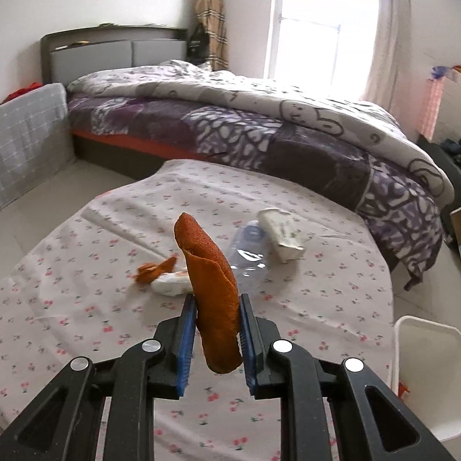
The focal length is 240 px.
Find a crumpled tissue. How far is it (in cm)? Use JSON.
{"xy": [171, 287], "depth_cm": 30.0}
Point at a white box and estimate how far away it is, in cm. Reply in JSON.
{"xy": [282, 233], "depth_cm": 34.8}
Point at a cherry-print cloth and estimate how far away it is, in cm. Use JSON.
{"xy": [127, 338], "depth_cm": 26.3}
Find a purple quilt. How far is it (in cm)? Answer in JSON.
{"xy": [257, 120], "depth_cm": 63.7}
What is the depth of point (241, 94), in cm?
69.9
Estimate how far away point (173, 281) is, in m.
0.298
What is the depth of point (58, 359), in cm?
22.4
